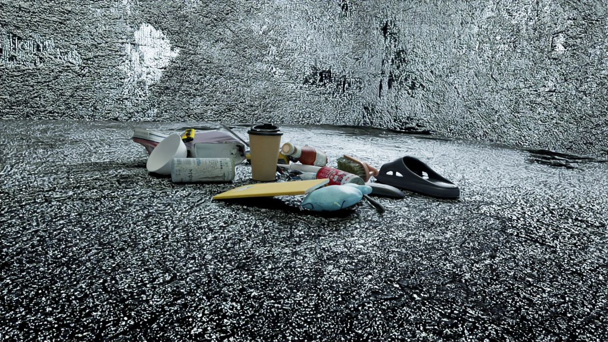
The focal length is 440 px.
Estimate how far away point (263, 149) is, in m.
1.081
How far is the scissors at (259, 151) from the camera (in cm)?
122.4
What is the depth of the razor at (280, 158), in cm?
135.7
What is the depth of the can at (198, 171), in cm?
105.3
